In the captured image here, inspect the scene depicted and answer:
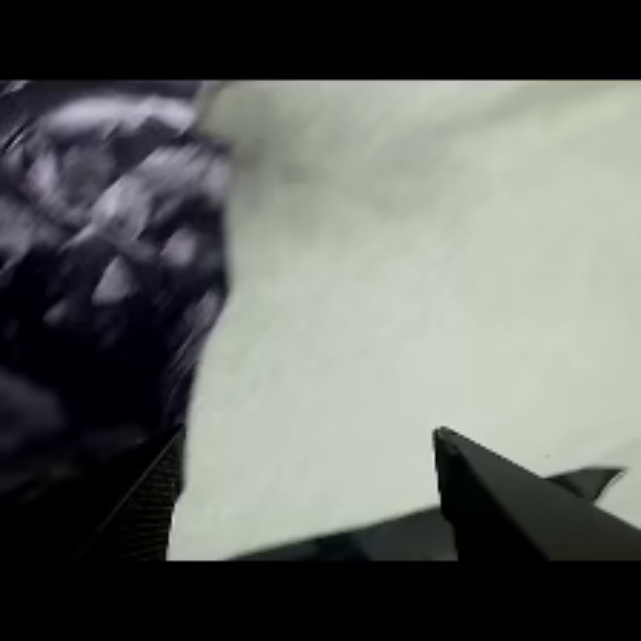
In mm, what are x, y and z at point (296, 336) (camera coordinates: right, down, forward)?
(-2, 2, 335)

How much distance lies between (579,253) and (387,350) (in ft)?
0.47

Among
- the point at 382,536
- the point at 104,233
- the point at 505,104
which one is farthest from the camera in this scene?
the point at 382,536

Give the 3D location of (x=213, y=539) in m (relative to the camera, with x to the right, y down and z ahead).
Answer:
(-0.047, 0.114, 0.377)

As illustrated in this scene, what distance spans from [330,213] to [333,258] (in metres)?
0.02

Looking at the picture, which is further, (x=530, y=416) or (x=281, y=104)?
(x=530, y=416)

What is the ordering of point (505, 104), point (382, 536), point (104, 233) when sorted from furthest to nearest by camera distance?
point (382, 536) > point (505, 104) > point (104, 233)

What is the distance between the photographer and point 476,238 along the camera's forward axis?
36.8 centimetres

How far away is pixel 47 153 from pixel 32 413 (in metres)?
0.11

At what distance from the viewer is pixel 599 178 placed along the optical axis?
1.289ft

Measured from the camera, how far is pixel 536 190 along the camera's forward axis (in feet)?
1.23

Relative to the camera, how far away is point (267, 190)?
0.28m

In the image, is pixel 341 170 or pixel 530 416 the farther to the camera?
pixel 530 416

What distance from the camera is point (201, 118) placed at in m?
0.26

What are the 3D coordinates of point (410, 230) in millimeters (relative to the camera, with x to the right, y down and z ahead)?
(55, -51, 340)

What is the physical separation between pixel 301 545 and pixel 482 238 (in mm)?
212

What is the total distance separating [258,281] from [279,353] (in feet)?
0.14

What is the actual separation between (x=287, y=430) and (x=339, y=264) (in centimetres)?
9.7

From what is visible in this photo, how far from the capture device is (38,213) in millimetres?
240

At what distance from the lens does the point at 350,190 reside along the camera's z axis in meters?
0.31

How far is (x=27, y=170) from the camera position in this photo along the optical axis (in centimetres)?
23.1

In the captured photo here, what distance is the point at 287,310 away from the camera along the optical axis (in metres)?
0.32
